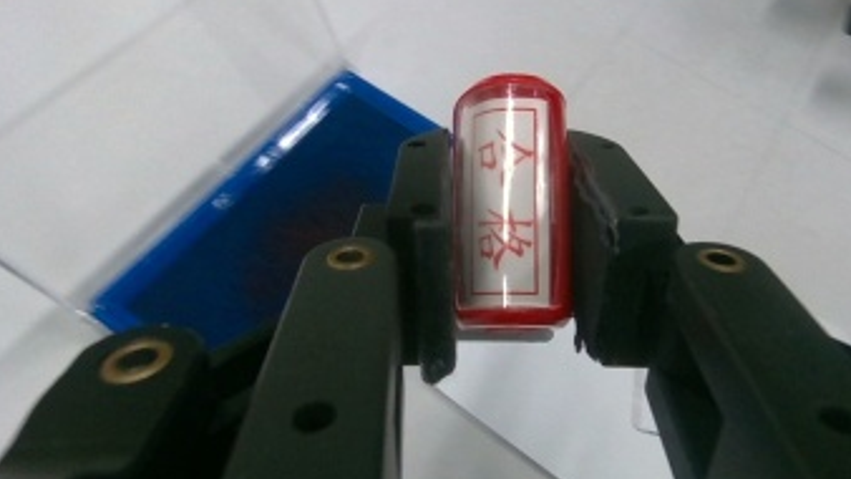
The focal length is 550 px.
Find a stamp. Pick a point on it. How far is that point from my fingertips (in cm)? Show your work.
Where the fingertips would meet: at (492, 205), depth ≈ 10.8 cm
Stamp: at (507, 213), depth ≈ 9.7 cm
Forward = object depth - fingertip depth = 9.7 - 10.8 = -1.1 cm
Right of the fingertips ≈ 0.2 cm
Down from the fingertips ≈ 0.2 cm
Distance = √(forward² + right² + down²) = √((-1.1)² + 0.2² + 0.2²) = 1.1 cm
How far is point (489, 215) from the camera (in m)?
0.098
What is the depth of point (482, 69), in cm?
26.1
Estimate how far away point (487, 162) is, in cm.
9.9
